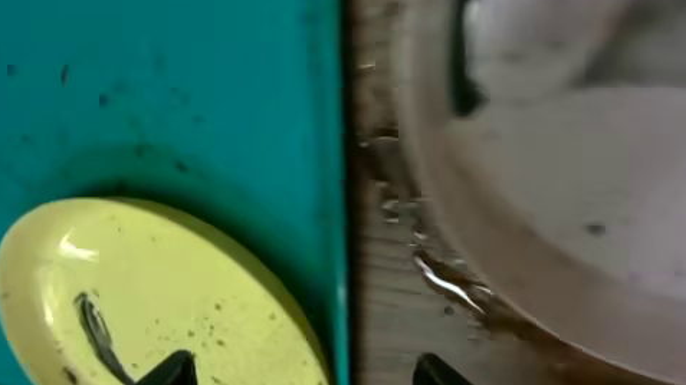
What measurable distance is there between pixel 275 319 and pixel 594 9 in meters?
0.15

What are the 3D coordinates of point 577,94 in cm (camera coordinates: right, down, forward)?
(6.4, -2.7, 13.5)

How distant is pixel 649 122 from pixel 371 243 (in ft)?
0.30

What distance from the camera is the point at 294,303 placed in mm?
188

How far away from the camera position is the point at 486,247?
0.15 meters

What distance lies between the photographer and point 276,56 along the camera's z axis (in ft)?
0.51

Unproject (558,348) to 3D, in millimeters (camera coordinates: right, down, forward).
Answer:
(77, 56, 173)

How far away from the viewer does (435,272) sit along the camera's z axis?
0.17 meters

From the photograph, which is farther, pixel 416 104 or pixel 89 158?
pixel 89 158

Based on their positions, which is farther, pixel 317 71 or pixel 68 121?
pixel 68 121

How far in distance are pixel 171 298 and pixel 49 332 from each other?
97 millimetres

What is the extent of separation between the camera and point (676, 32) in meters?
0.12

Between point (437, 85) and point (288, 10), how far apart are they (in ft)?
0.17

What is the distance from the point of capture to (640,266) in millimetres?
148

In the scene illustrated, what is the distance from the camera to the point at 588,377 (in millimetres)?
174

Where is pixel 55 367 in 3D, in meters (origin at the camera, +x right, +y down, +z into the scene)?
(-0.167, 0.101, 0.252)

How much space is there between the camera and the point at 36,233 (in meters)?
0.21

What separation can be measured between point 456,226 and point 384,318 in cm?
5.8

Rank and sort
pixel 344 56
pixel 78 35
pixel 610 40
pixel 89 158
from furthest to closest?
pixel 89 158
pixel 78 35
pixel 344 56
pixel 610 40

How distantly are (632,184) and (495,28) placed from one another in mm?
60

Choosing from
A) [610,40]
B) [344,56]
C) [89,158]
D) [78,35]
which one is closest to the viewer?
[610,40]

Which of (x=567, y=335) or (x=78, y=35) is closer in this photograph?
(x=567, y=335)

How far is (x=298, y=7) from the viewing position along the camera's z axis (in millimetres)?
146
